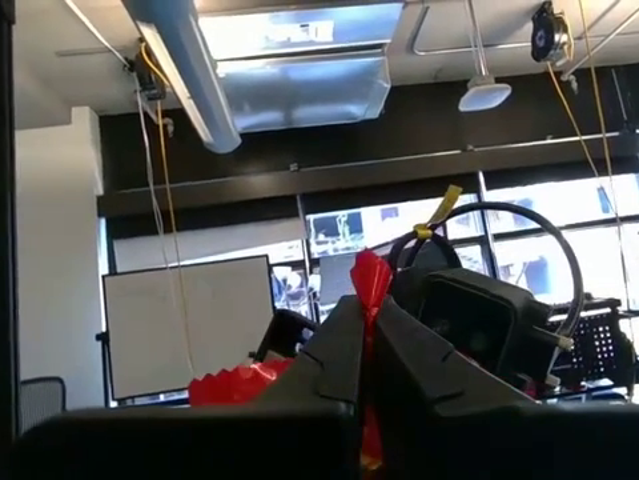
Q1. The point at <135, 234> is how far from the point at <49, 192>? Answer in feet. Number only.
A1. 2.3

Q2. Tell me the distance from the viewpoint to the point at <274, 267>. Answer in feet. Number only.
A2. 11.8

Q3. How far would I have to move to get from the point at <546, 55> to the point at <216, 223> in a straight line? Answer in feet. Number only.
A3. 9.4

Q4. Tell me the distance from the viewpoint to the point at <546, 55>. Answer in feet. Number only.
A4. 10.4

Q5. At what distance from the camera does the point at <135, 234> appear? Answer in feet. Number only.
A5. 11.6

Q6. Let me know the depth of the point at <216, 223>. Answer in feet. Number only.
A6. 11.9

